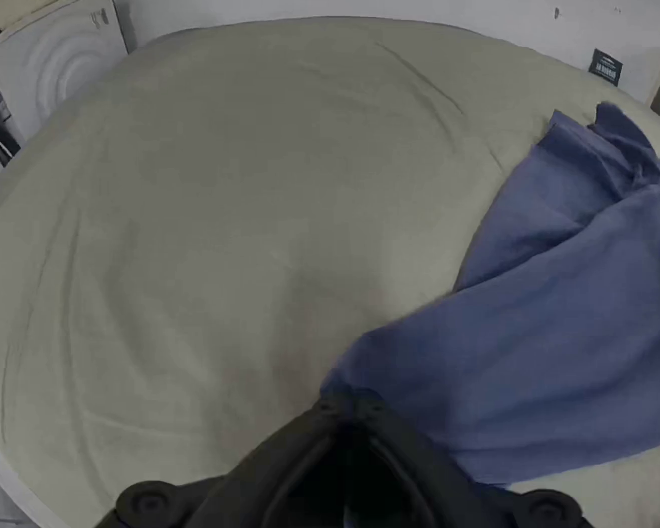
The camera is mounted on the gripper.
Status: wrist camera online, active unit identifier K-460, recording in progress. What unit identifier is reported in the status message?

The reported unit identifier is K-460.

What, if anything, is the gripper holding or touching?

A blue cloth

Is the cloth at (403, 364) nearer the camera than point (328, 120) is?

Yes.

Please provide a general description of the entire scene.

A rounded surface covered in beige fabric fills most of the view, with a crumpled blue cloth lying across its right side. A black gripper reaches in from the bottom edge and meets the cloth. A white object with curved ridges is partly visible at the upper left, and a small dark rectangular item lies at the upper right.

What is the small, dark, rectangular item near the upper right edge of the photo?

A black tag or card with pale markings

